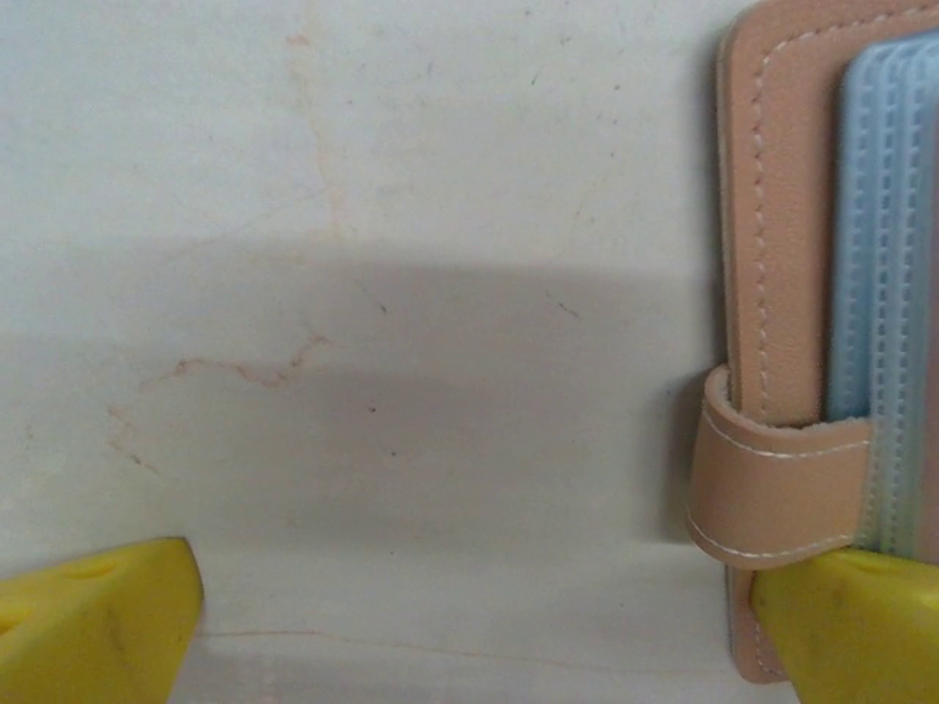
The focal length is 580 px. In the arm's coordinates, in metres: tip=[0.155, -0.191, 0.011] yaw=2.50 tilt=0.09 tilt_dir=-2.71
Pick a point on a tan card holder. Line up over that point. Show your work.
Tan card holder: pixel (778, 477)
Spot straight below the gripper: (479, 565)
Offset right in the picture ≈ 0.037 m
Offset up in the picture ≈ 0.026 m
Picture right, in the arm's axes = (cos(yaw), sin(yaw)) = (cos(2.50), sin(2.50)) = (-0.801, 0.598)
Picture up, in the arm's axes = (-sin(yaw), cos(yaw)) = (-0.598, -0.801)
Move = offset right × picture right + offset up × picture up = 0.037 × (-0.801, 0.598) + 0.026 × (-0.598, -0.801) = (-0.045, 0.001) m
Target = tip + move = (0.155, -0.191) + (-0.045, 0.001) = (0.110, -0.190) m
Length of the move = √((-0.045)² + 0.001²) = 0.045 m
Lined up before the move (within 0.02 m)? 0.045 ≥ 0.02, so no
